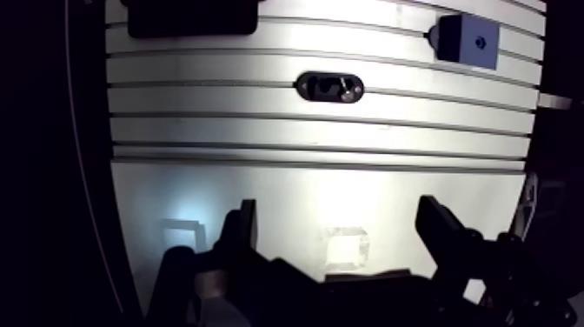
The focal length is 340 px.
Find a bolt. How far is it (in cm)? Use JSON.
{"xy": [355, 89], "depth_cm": 48.9}
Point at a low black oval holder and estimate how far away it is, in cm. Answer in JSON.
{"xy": [330, 86], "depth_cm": 48.2}
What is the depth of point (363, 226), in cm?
57.1
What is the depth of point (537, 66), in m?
0.480
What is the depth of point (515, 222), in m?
0.585
